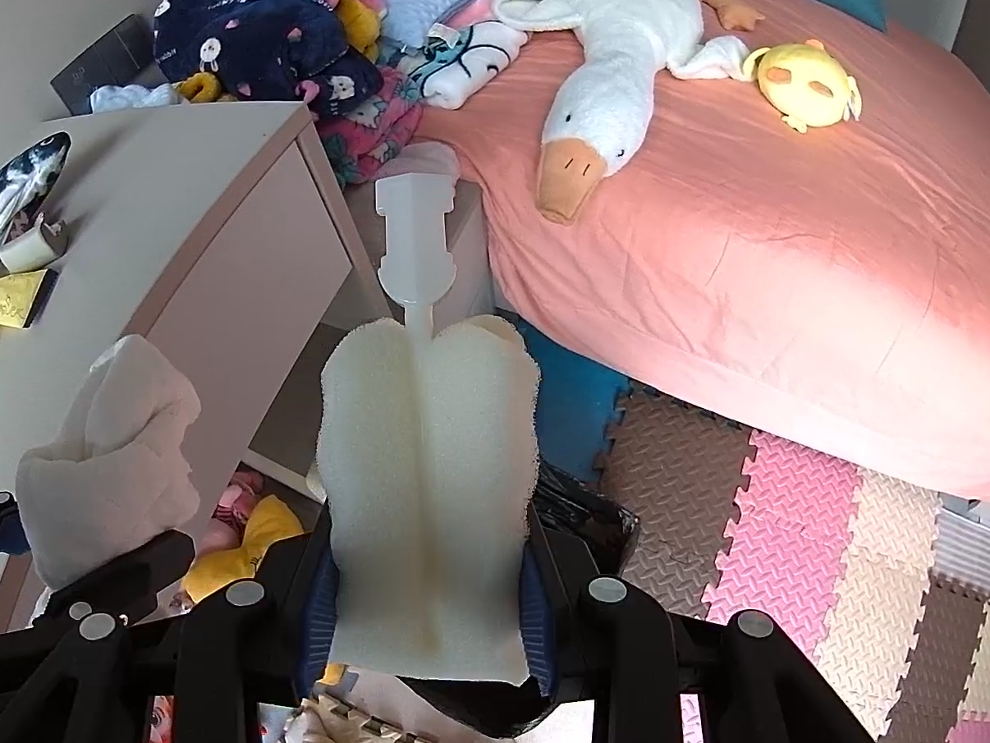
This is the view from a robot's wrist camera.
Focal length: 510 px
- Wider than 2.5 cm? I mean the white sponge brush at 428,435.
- Yes.
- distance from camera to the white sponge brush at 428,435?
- Roughly 9.7 cm.
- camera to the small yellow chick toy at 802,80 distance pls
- Roughly 55.2 cm.
